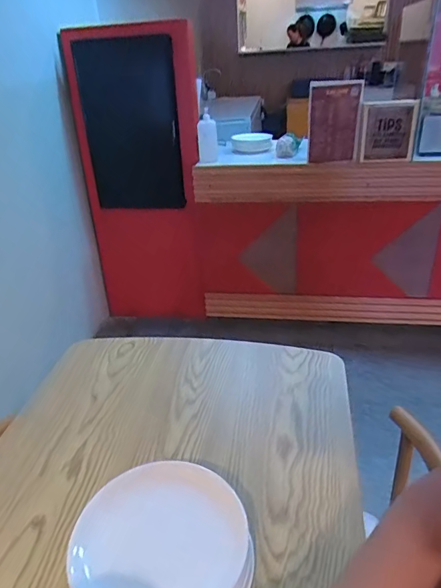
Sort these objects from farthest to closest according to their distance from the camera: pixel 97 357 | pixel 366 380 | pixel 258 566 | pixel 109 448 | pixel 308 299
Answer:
pixel 308 299, pixel 366 380, pixel 97 357, pixel 109 448, pixel 258 566

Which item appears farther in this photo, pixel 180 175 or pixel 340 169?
pixel 180 175

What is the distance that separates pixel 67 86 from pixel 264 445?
1.641m

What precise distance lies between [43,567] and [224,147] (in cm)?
180.1

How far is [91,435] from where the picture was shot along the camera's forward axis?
2.399 feet

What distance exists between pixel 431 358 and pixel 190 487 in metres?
1.637

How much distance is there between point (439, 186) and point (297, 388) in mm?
1232

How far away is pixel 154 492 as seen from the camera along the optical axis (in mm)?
521

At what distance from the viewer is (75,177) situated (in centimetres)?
198.2

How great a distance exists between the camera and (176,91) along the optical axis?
1690 mm

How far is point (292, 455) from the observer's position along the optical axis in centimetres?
67.9

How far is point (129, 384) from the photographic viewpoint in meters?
0.851

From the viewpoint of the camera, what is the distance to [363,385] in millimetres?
1737

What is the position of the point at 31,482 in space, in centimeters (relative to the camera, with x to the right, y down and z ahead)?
(-29.3, 29.2, 66.4)

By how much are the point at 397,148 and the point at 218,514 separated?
1543 millimetres

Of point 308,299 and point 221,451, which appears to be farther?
point 308,299

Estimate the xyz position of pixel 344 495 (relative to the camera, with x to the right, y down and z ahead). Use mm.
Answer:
(176, 286, 609)

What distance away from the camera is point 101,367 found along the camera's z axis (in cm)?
88.3

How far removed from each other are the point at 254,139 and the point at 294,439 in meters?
1.542

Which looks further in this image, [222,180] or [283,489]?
[222,180]

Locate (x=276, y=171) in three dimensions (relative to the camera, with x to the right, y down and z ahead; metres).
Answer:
(0.229, -0.504, 1.764)

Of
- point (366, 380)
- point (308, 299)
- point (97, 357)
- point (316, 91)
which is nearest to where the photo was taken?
point (97, 357)

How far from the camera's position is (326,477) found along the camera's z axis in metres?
0.638
